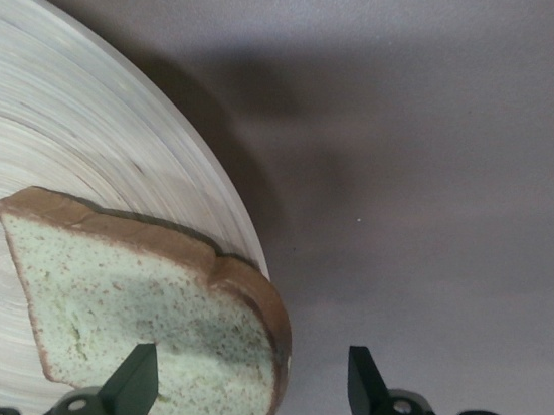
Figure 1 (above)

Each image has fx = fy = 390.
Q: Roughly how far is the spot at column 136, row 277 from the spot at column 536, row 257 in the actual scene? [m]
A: About 0.196m
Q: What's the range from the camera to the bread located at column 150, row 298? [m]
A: About 0.170m
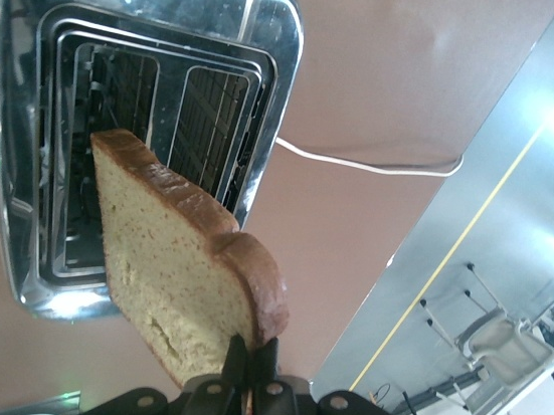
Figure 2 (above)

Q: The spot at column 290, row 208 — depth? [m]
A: About 0.584m
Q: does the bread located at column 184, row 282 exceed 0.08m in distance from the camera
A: Yes
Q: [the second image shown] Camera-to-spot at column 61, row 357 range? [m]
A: About 0.543m
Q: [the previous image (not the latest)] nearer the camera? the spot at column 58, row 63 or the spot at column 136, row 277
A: The spot at column 58, row 63
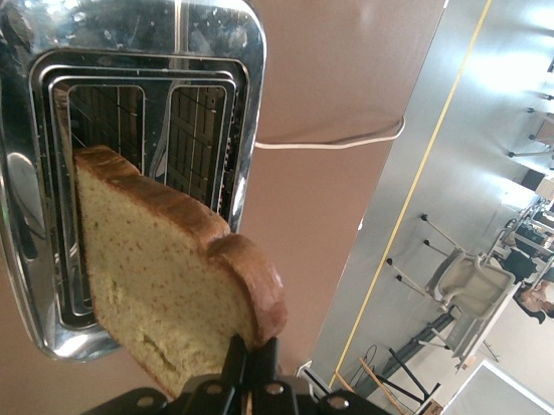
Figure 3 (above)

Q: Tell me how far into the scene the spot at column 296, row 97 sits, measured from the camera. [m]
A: About 0.544m
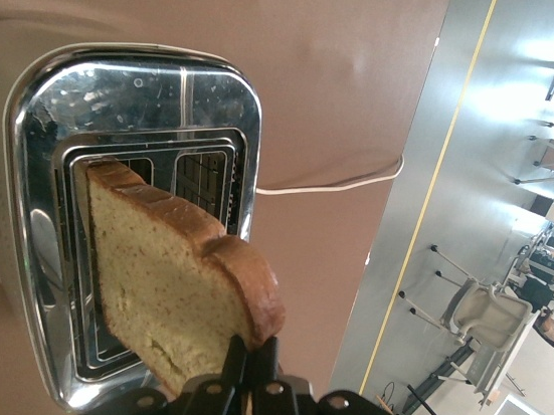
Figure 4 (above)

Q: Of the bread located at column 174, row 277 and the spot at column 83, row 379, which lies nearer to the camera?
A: The bread located at column 174, row 277
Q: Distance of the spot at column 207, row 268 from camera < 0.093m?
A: No
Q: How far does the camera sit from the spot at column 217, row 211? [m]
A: About 0.289m
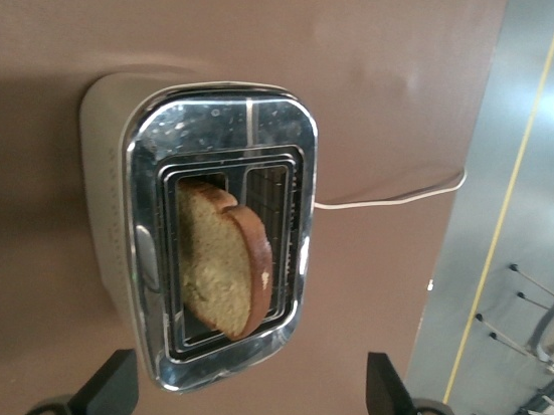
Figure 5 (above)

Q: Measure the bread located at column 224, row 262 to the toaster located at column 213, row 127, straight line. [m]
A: About 0.091m
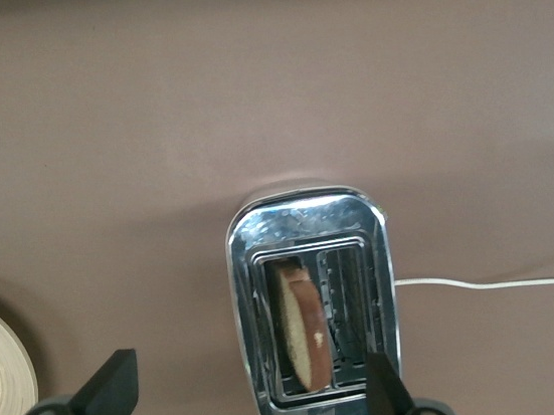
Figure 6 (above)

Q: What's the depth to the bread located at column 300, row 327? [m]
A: About 0.326m
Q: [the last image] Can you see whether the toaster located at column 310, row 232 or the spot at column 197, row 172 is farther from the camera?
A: The spot at column 197, row 172
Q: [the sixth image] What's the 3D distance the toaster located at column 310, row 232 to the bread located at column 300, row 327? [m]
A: About 0.086m
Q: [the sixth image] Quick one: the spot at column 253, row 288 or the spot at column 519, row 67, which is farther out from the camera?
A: The spot at column 519, row 67
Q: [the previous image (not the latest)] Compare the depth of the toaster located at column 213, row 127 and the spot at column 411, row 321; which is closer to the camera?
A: The toaster located at column 213, row 127
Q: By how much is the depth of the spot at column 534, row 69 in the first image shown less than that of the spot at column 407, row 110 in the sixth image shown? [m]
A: 0.372m
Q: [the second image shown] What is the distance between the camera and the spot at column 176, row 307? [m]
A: About 0.178m
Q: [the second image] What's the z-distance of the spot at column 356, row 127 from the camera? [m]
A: About 0.548m
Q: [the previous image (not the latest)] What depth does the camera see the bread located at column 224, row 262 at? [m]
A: About 0.267m
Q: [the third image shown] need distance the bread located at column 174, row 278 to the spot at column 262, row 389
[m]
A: About 0.069m
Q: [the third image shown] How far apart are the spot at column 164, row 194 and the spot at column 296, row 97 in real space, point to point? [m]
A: About 0.404m
